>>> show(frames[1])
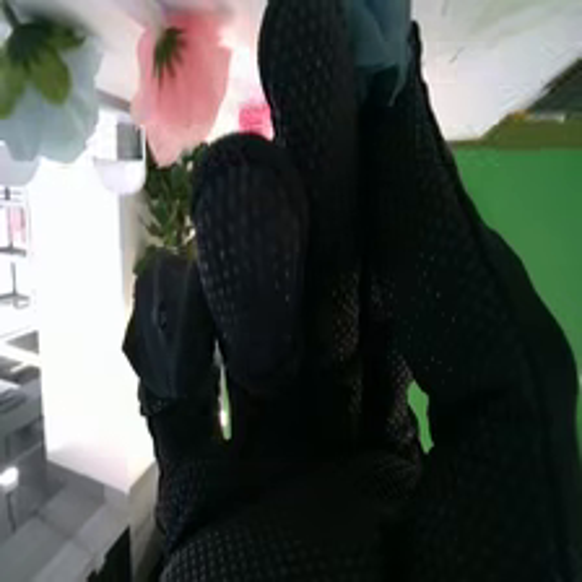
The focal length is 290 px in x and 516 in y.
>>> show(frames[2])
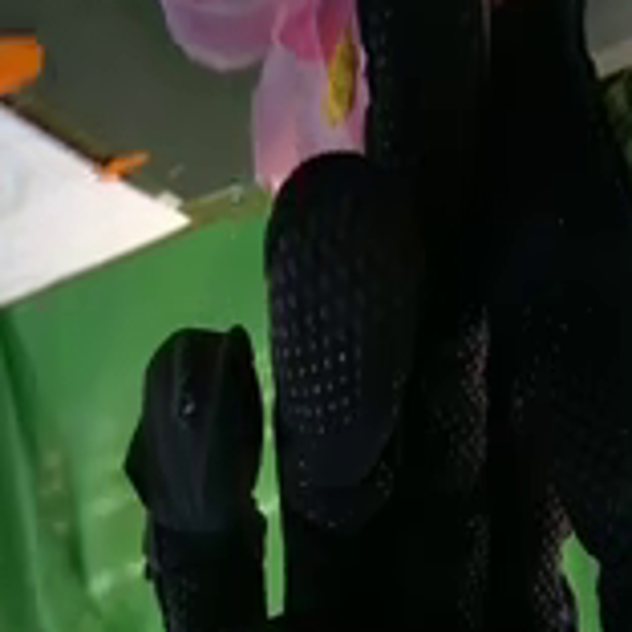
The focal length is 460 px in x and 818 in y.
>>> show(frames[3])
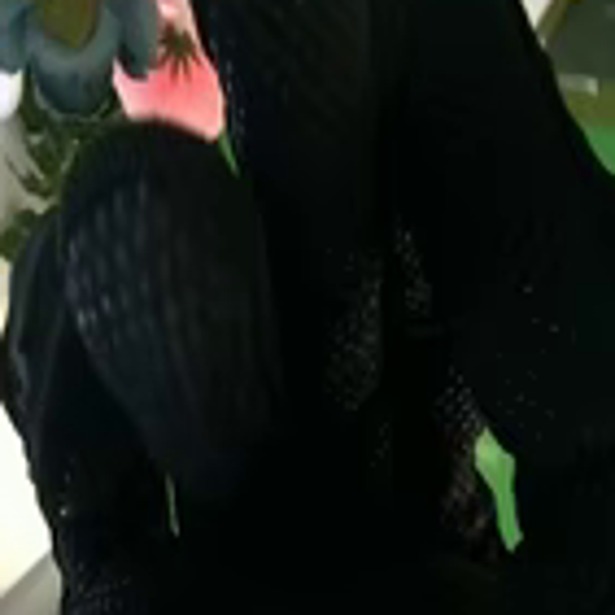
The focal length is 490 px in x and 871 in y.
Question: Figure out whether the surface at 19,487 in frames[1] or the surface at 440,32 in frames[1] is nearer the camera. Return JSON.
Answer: {"estimate": "surface at 440,32 in frames[1]"}

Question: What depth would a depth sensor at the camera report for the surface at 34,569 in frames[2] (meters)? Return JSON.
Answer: {"estimate_m": 1.18}

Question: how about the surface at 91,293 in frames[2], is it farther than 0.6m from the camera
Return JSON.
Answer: {"estimate": true}

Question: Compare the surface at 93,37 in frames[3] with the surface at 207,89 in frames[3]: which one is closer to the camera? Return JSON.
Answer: {"estimate": "surface at 93,37 in frames[3]"}

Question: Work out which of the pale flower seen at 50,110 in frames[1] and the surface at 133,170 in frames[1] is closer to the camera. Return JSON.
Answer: {"estimate": "pale flower seen at 50,110 in frames[1]"}

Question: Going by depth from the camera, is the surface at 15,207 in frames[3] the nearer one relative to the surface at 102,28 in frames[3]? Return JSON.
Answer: {"estimate": false}

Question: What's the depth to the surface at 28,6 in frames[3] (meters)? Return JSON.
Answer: {"estimate_m": 0.10}

